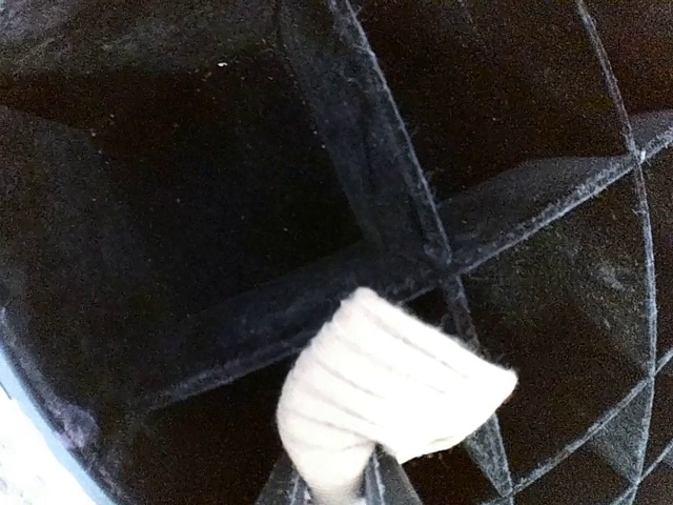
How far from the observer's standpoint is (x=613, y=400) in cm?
10.0

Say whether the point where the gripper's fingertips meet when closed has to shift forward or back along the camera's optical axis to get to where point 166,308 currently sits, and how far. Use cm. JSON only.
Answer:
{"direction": "forward", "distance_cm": 2.4}

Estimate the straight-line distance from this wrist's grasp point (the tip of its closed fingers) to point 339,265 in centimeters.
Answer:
5.1

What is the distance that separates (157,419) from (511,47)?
0.160 meters

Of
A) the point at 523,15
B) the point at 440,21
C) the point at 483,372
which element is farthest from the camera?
the point at 440,21

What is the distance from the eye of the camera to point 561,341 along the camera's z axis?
13.3 centimetres

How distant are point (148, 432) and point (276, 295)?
0.051m

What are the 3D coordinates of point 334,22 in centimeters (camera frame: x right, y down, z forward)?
(0.1, -4.6, 6.2)

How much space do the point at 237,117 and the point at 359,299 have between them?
3.05 inches

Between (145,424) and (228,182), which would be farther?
(228,182)

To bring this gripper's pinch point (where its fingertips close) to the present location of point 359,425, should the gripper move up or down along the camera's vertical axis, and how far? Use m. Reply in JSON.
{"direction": "up", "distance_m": 0.017}

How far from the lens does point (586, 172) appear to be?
3.31 inches

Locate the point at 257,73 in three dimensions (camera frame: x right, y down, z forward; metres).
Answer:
(-0.024, -0.061, 0.110)

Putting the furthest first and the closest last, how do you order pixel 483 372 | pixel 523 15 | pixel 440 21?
pixel 440 21, pixel 523 15, pixel 483 372

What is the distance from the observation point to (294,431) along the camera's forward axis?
2.66 inches

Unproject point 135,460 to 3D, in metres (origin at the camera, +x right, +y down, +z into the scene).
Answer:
(-0.046, 0.050, 0.069)

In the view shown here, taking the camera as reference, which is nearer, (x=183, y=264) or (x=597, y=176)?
(x=597, y=176)

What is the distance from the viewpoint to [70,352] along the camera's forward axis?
6.0 cm

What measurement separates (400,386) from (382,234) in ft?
0.152

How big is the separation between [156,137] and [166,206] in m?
0.024

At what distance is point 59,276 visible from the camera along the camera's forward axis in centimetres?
6.7

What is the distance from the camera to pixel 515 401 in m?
0.124

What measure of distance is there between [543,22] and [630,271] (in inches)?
3.53

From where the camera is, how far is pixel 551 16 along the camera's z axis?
3.16 inches

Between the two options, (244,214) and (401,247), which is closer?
(401,247)

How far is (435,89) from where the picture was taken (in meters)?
0.120

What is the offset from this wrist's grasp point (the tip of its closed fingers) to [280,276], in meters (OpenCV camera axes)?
(-0.018, -0.044, 0.032)
